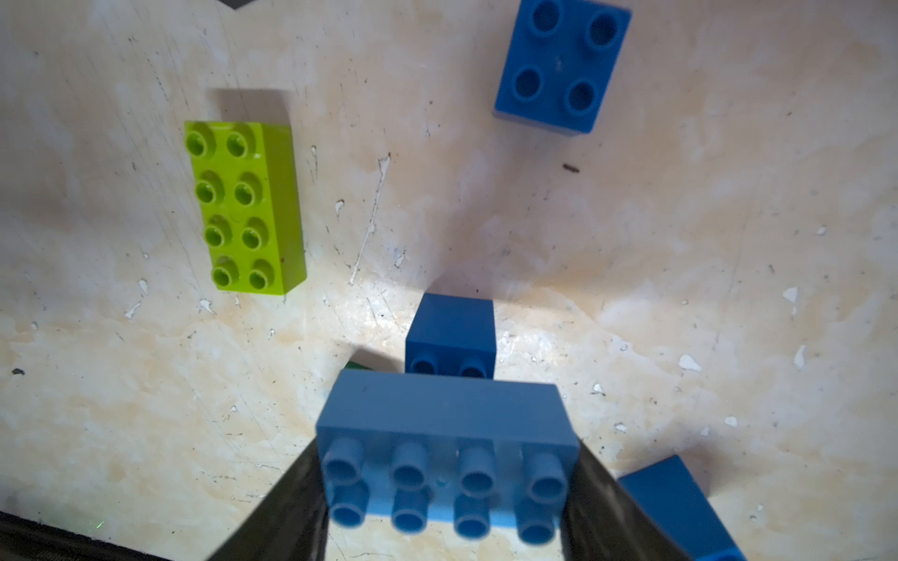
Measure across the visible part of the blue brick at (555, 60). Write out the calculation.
True size ≈ 3.1 cm
Edge pixels: (509, 49), (610, 75)
Apparent size = √((610 - 509)² + (75 - 49)²) = 104 px
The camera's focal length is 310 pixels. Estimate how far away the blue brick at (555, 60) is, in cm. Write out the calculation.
Depth = focal length × true size / apparent size = 310 × 3.1 / 104 = 9.2 cm
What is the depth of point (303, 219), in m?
0.142
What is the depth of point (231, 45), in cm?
12.4
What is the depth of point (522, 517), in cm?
7.9
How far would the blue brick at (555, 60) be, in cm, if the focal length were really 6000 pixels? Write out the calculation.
Depth = focal length × true size / apparent size = 6000 × 3.1 / 104 = 178.8 cm
